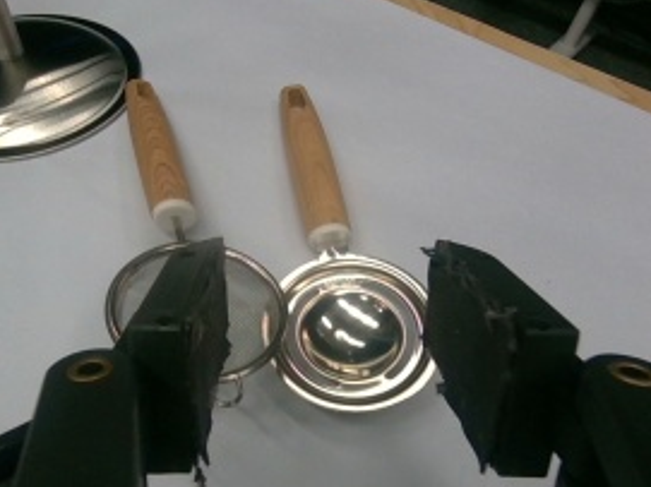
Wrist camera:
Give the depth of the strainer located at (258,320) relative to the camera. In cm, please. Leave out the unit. 22.4
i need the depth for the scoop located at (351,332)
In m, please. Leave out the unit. 0.212
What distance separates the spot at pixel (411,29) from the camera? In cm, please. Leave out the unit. 38.6
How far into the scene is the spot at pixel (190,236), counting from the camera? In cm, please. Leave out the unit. 25.1
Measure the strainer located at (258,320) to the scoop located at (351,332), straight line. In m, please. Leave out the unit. 0.041
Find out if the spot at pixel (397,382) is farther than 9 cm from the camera Yes
